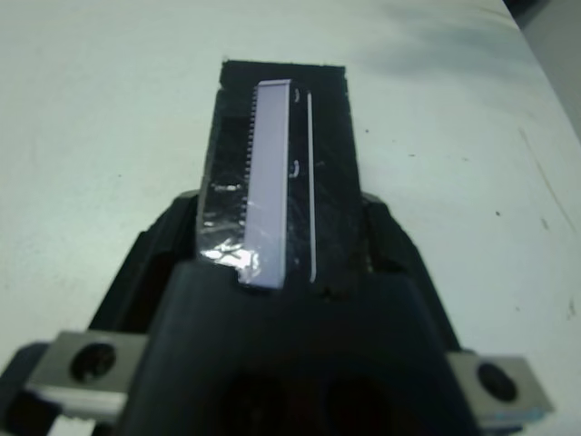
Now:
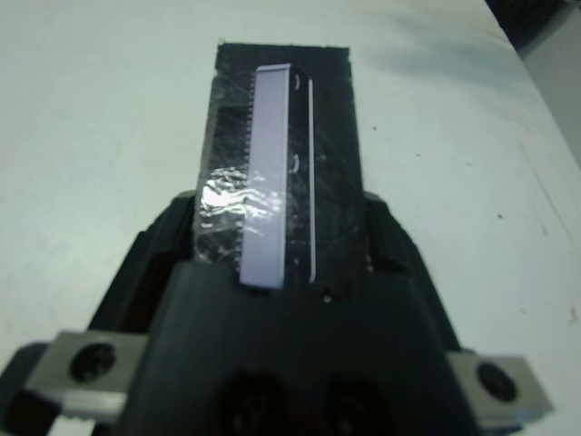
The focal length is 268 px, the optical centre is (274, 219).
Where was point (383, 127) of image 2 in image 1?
[379, 128]
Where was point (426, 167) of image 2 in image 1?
[422, 167]
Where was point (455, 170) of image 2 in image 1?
[452, 167]
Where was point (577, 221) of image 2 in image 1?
[580, 211]
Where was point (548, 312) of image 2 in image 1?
[546, 306]
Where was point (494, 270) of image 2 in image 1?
[491, 267]
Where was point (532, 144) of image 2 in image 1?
[534, 134]
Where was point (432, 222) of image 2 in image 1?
[428, 223]
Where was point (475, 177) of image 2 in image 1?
[473, 173]
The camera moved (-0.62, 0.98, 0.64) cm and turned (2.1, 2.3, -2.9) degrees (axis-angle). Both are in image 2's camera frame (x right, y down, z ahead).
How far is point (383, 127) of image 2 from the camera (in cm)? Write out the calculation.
Match in image 1: (379, 128)
Lens distortion: small
Without the rotation = (379, 128) rotated by (-2.1, -2.3, 2.9) degrees = (370, 145)
Disparity in y = 145 - 127 = 18 px
Pixels from centre = 145 - 219 = -74 px
Depth = (focal length * move down - pixels from centre * move ahead) / disparity = (268 * 0.98 - (-74) * 0.64) / 18 = (262.64 - (-47.36)) / 18 = 310 / 18 = 17.2 cm
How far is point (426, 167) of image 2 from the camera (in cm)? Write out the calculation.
Match in image 1: (422, 167)
Lens distortion: small
Without the rotation = (422, 167) rotated by (-2.1, -2.3, 2.9) degrees = (410, 185)
Disparity in y = 185 - 167 = 18 px
Pixels from centre = 185 - 219 = -34 px
Depth = (focal length * move down - pixels from centre * move ahead) / disparity = (268 * 0.98 - (-34) * 0.64) / 18 = (262.64 - (-21.76)) / 18 = 284.4 / 18 = 15.8 cm
